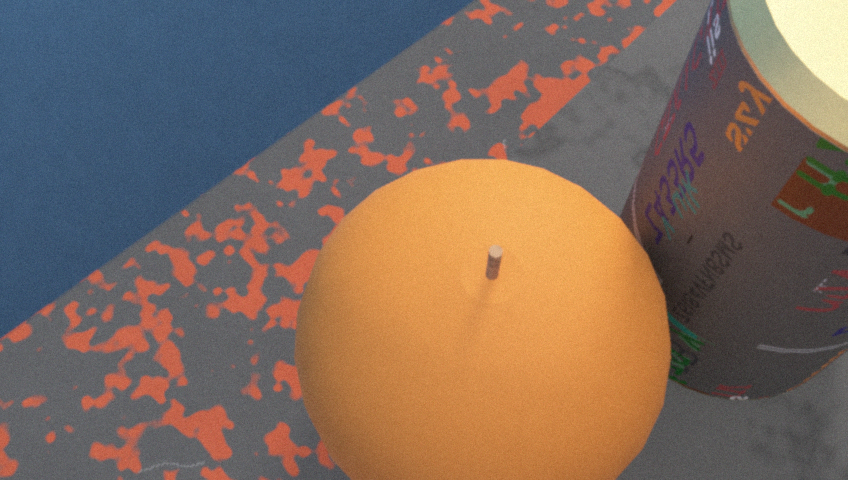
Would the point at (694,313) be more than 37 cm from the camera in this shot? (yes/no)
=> No
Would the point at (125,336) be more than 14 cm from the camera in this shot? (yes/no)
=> Yes
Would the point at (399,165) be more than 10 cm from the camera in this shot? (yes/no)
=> Yes
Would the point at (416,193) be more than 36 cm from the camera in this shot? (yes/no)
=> No
